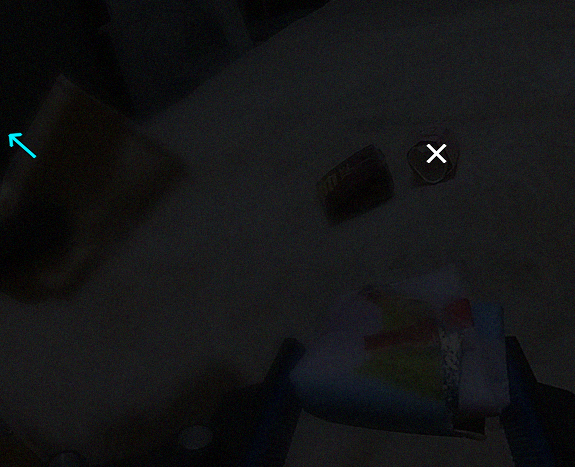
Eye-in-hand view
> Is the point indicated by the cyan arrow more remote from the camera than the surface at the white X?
Yes.
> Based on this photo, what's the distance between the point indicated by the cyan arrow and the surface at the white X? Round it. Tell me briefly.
Straight line: 145 centimeters.
